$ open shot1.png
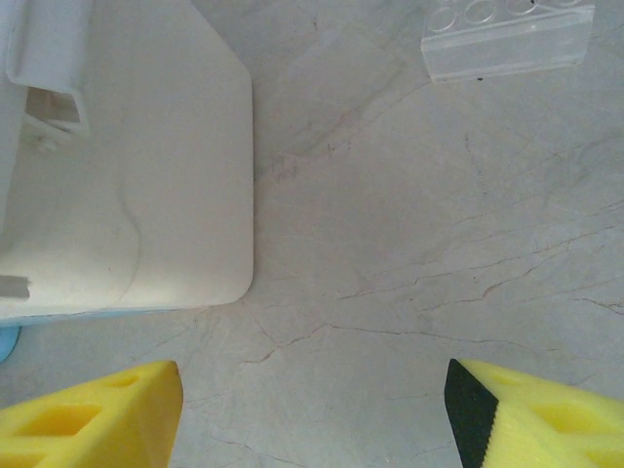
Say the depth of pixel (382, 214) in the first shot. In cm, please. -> 23 cm.
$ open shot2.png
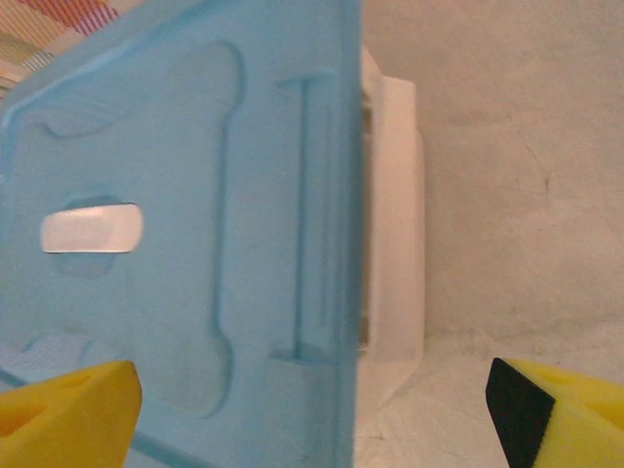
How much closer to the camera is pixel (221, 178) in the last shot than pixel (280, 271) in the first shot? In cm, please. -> 10 cm.
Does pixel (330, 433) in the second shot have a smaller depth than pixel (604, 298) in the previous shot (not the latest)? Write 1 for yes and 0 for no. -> 1
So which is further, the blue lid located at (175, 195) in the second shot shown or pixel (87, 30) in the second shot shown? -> Pixel (87, 30) in the second shot shown.
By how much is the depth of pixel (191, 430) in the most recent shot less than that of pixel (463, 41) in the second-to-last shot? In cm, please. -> 4 cm.
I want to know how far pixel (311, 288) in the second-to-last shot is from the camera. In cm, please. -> 24 cm.
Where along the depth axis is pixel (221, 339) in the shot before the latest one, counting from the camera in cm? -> 27 cm.
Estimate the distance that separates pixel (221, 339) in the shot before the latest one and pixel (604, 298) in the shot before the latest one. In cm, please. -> 22 cm.
